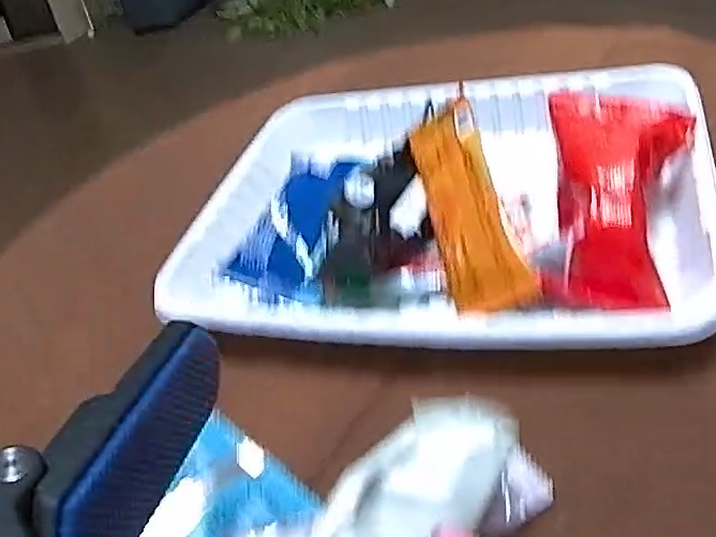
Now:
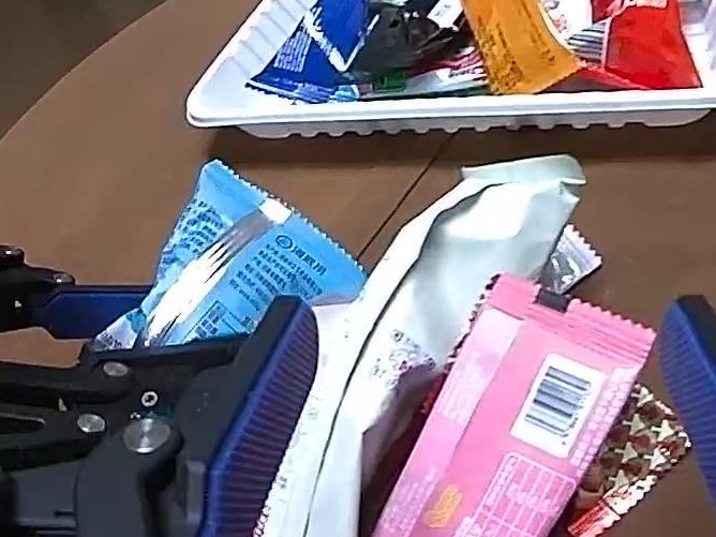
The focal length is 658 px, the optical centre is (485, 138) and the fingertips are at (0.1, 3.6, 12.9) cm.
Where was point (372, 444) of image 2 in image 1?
out of view
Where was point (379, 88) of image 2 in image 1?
[342, 289]
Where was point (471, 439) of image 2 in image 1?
out of view
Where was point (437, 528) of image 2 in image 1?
out of view
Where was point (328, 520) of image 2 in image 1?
out of view
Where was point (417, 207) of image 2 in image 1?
[367, 438]
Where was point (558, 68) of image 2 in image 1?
[519, 284]
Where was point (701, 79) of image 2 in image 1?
[667, 294]
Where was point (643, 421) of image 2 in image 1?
out of view
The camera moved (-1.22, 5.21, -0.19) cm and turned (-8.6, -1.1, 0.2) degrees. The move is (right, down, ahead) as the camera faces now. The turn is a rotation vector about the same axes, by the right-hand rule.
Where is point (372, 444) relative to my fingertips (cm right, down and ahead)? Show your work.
Same point in image 1: out of view, so can't triangulate
Depth ≈ 16.0 cm
Right of the camera ≈ -3.0 cm
Down from the camera ≈ 8.1 cm
Offset = (right, down, depth) - fingertips = (-3.0, 8.1, 16.0) - (0.1, 3.6, 12.9) = (-3.1, 4.5, 3.1) cm
Between the fingers? no
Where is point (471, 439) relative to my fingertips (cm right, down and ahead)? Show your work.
Same point in image 1: out of view, so can't triangulate
Depth ≈ 15.5 cm
Right of the camera ≈ -0.4 cm
Down from the camera ≈ 7.7 cm
Offset = (right, down, depth) - fingertips = (-0.4, 7.7, 15.5) - (0.1, 3.6, 12.9) = (-0.5, 4.1, 2.6) cm
Between the fingers? no
